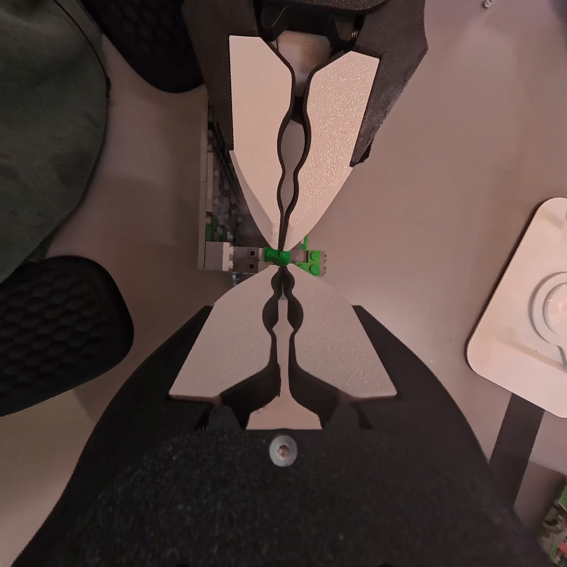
Operator: Tell me the distance between the grey lego build at pixel column 242, row 260 and the small green plate at pixel column 277, row 257. Tell me briefly.
Robot: approx 0.9 inches
Operator: Need depth of the small green plate at pixel column 277, row 257 from the camera. Tell me briefly.
Robot: Somewhere near 5.7 inches.
Operator: 4 inches — is the grey lego build at pixel column 242, row 260 closer than that to the camera?
Robot: No
Operator: What's the camera depth reading for point column 11, row 395? Tell me briefly.
Robot: Approximately 9.0 inches.
